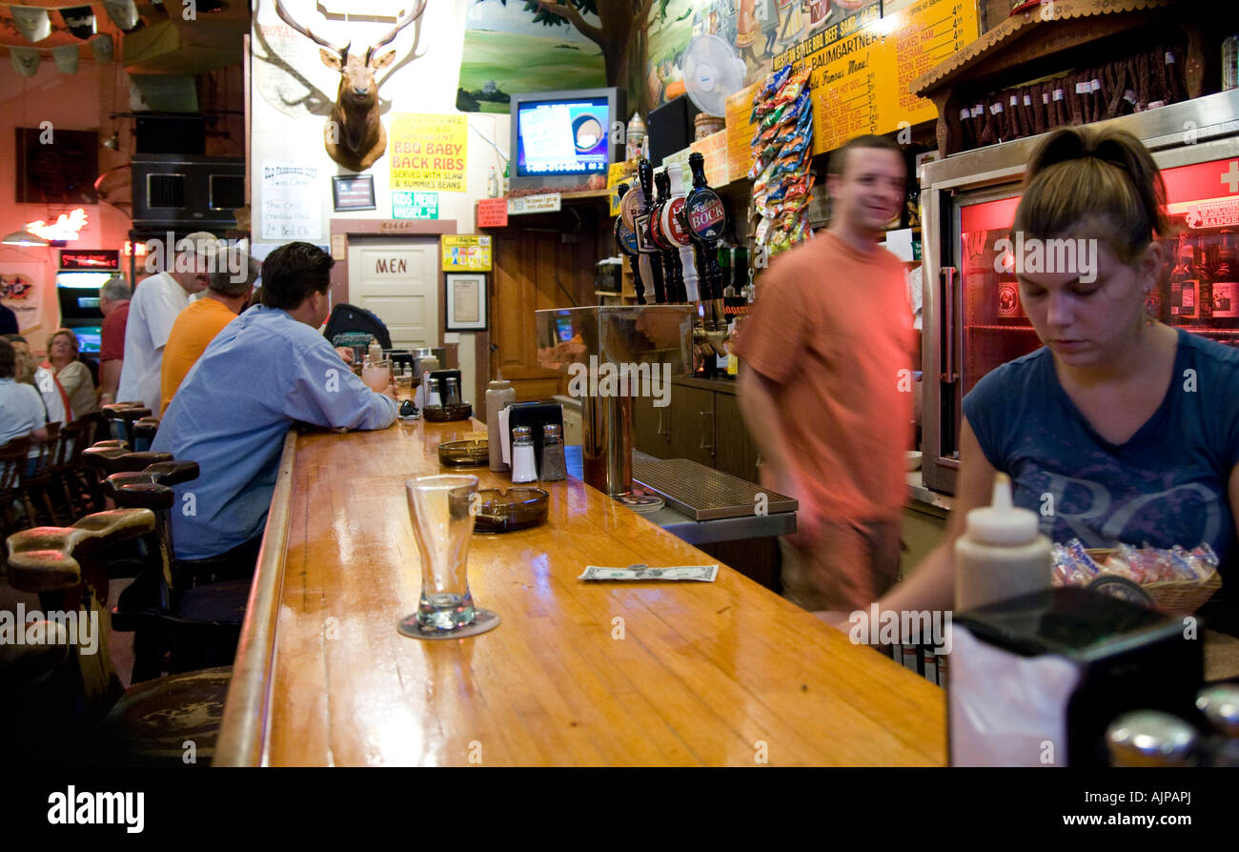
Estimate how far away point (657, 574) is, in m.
1.608
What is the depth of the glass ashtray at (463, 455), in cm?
282.2
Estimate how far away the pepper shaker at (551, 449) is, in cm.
253.3
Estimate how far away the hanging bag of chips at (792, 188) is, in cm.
459.8
